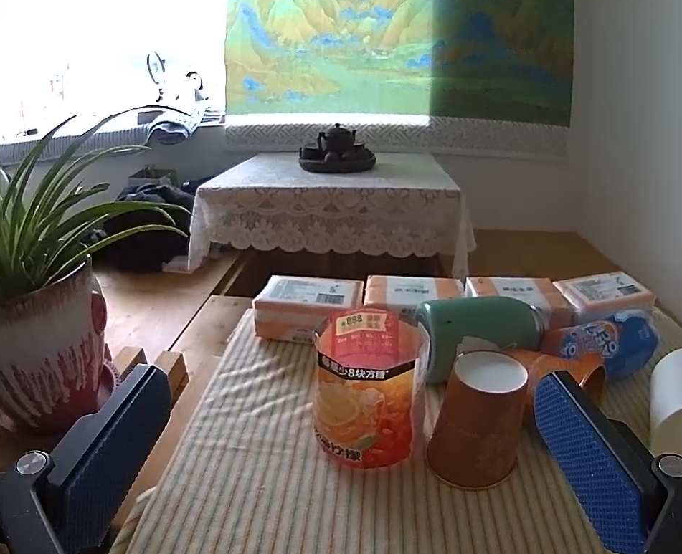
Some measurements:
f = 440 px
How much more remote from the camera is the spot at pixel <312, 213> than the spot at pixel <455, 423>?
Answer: Just about 86.3cm.
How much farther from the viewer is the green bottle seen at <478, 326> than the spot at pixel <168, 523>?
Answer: The gap is 12.5cm.
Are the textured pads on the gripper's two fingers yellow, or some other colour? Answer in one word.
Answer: Blue
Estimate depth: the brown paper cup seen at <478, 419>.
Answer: 26.6cm from the camera.
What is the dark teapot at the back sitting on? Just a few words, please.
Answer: A tray on the lace-covered table
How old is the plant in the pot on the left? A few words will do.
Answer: Can't tell from the photo
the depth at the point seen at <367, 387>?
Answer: Its depth is about 27.1cm.
